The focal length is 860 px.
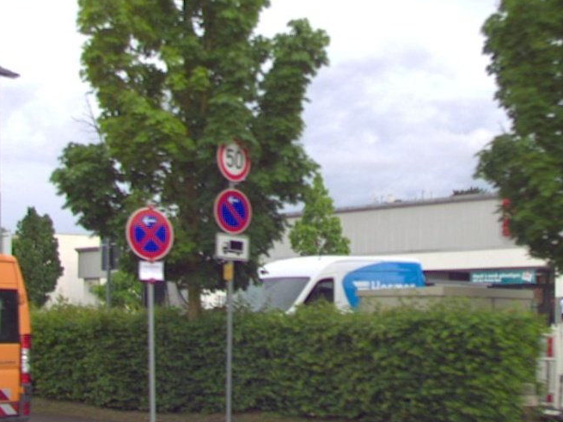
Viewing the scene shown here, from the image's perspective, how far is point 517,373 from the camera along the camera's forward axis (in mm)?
9674

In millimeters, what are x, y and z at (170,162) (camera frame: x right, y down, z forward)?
(-1561, -647, 12175)

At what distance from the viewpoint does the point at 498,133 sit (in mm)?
12305

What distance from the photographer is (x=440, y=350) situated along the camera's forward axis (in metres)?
9.90

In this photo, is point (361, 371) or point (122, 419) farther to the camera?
point (122, 419)

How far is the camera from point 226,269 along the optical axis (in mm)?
14132

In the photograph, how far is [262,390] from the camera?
471 inches

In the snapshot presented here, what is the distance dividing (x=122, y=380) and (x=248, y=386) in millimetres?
2714

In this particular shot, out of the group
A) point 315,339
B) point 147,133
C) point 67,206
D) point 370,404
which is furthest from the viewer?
point 67,206

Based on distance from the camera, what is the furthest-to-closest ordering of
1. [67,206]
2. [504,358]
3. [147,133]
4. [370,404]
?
[67,206] → [147,133] → [370,404] → [504,358]

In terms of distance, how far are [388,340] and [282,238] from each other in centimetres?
415

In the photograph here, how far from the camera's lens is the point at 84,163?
13.2 metres

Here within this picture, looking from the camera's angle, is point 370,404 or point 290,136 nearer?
point 370,404

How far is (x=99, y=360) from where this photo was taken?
1412 cm

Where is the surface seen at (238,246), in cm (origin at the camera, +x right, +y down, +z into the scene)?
(-59, 47, 1178)

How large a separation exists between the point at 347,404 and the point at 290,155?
12.5 ft

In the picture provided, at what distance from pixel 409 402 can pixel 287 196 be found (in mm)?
3939

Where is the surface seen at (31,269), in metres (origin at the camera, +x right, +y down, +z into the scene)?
(-20.29, 4.61, 69.04)

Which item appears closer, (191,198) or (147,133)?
(147,133)

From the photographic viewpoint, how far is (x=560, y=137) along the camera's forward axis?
1098cm

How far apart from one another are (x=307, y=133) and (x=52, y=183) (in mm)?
3877

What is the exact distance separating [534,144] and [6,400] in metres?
7.19

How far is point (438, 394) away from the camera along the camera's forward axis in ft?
32.9
